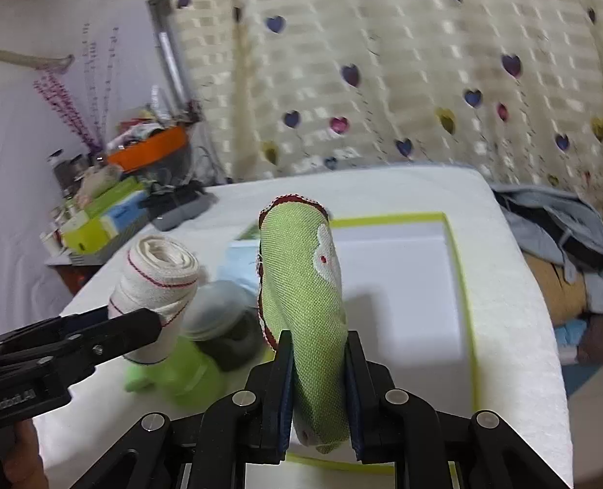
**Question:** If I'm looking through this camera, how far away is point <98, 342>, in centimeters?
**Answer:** about 11.1 cm

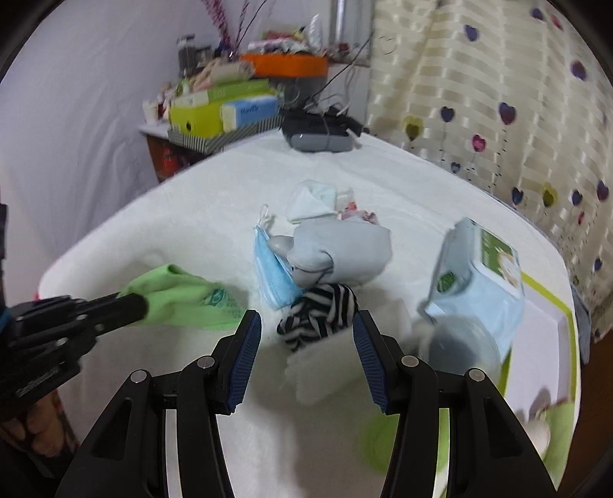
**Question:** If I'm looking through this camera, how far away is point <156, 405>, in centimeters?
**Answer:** about 5.9 cm

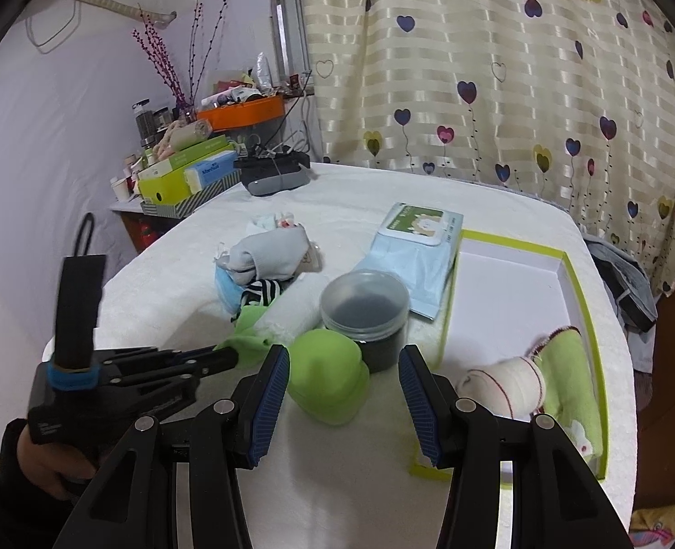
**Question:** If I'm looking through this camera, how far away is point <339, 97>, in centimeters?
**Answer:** about 62.0 cm

